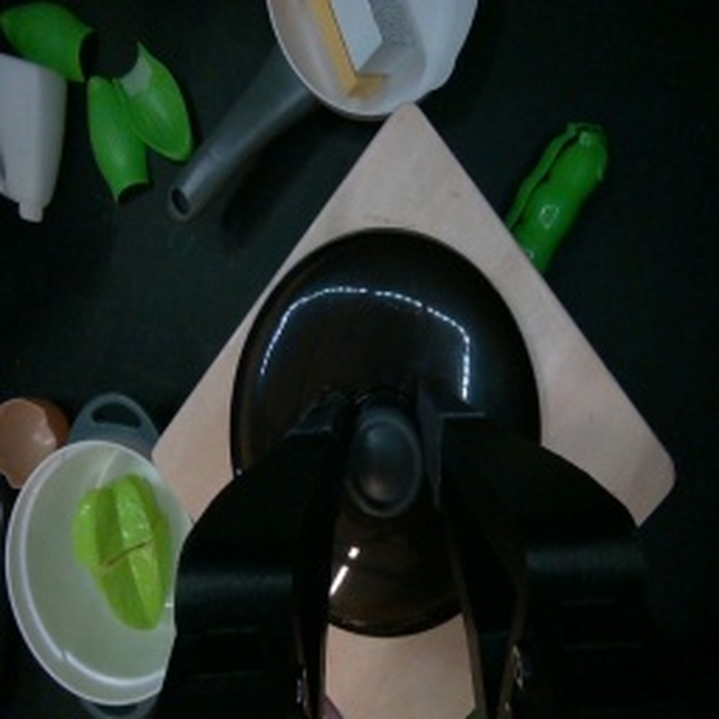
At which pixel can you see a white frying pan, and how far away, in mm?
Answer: <442, 46>, 247 millimeters
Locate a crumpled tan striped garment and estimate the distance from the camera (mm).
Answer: Not in frame
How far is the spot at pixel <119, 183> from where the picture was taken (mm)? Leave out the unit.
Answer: 276
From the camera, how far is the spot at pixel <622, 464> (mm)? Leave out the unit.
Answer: 166
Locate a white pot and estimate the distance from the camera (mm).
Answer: <51, 585>, 264 millimeters
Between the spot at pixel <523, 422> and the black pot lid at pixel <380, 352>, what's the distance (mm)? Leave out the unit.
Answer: 55
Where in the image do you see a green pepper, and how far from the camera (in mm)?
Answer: <560, 192>, 240 millimeters
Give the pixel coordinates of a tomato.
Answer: Not in frame
